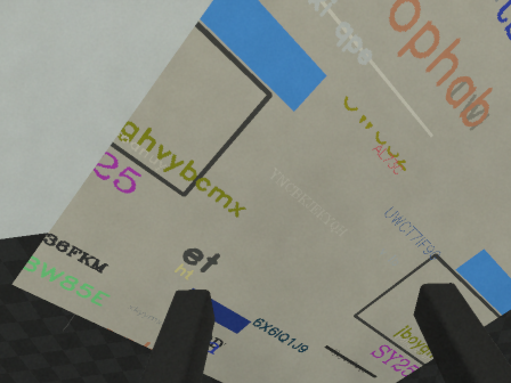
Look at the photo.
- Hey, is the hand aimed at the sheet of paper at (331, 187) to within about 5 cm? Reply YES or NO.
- YES
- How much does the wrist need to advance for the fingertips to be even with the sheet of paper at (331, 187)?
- approximately 3.7 cm
